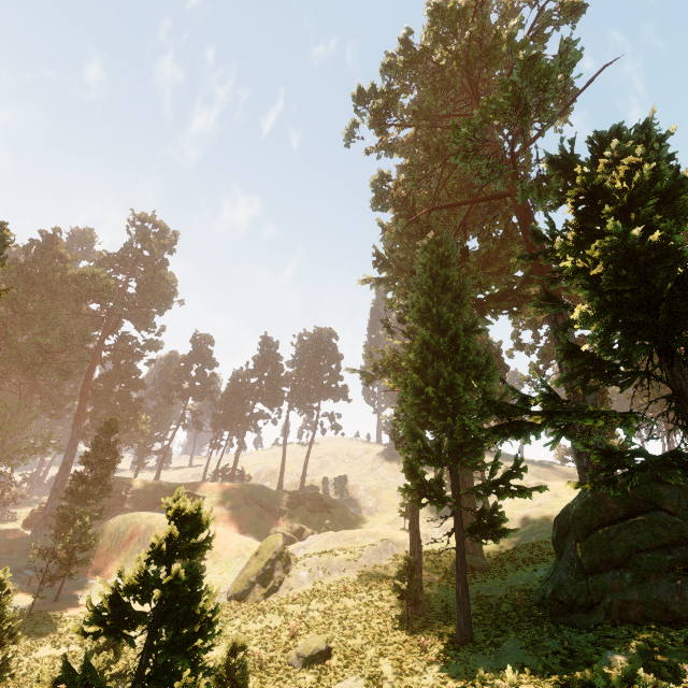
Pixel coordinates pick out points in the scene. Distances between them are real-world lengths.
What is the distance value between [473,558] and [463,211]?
101 feet

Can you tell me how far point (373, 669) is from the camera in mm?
14578

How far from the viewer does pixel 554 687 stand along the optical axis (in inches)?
333

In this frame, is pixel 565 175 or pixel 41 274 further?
pixel 41 274

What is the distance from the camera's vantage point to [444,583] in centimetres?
2514

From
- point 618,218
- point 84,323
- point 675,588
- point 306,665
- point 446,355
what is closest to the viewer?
point 618,218

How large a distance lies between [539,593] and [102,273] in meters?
59.8

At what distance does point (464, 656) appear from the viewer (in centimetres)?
1406

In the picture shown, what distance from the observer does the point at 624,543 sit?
14.0 m

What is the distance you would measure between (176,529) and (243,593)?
2669cm

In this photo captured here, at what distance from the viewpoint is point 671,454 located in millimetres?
9820

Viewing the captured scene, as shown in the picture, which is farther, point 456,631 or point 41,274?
point 41,274

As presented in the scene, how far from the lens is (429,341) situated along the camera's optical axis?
66.5ft

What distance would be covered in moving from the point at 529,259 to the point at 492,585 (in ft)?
74.0

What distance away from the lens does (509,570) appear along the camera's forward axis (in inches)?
995

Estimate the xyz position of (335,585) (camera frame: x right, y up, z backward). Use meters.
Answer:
(-0.65, -19.38, -27.62)

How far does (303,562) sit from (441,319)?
81.5 feet

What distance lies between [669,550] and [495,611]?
10620 mm

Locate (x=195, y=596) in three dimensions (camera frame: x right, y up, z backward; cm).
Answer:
(-335, -566, -773)

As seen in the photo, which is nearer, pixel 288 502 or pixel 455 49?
pixel 455 49

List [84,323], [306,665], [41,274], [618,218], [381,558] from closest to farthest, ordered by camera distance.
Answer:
[618,218] < [306,665] < [381,558] < [41,274] < [84,323]

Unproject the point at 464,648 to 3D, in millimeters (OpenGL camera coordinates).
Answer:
(5367, -13524, -15266)

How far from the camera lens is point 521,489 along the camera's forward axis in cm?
1658
